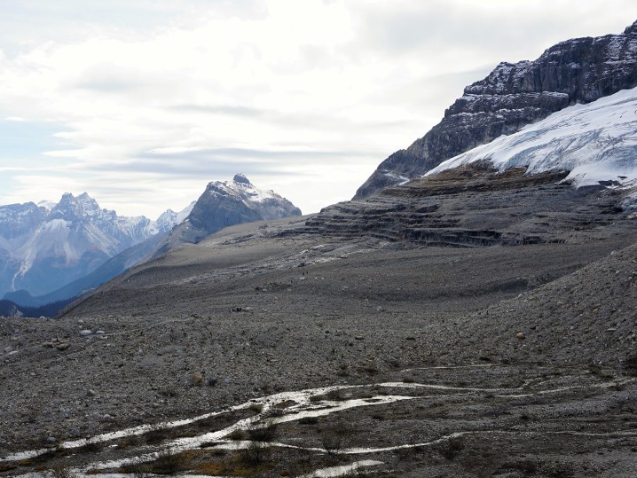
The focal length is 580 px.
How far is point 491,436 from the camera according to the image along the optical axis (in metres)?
27.2

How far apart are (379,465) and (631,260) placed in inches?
1338

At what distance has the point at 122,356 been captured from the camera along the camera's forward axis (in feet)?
138

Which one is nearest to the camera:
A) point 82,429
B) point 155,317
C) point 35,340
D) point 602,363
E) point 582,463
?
point 582,463

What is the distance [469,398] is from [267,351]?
16725mm

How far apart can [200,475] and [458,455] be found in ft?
37.8

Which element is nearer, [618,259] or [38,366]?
[38,366]

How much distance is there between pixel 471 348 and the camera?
4356cm

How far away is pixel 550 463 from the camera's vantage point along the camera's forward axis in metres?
23.8

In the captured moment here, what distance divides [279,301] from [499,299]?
24971 millimetres

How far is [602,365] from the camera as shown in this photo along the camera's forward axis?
118 ft

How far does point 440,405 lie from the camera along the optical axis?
3229 centimetres

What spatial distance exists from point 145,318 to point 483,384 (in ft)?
111

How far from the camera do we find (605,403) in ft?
98.2

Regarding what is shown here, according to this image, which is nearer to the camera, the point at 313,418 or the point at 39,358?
the point at 313,418

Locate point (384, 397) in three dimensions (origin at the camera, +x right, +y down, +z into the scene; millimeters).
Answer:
(4043, 9781, 34860)

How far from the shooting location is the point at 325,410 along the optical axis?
3323 cm

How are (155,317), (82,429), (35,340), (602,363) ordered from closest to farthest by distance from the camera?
(82,429), (602,363), (35,340), (155,317)

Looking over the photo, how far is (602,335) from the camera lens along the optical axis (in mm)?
39405

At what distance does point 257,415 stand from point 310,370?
8.80 metres

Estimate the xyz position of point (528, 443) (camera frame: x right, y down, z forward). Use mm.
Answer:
(9679, 9490, 26129)

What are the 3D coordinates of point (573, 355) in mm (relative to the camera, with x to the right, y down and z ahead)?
(16985, 7828, 38423)

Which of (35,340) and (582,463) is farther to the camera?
(35,340)
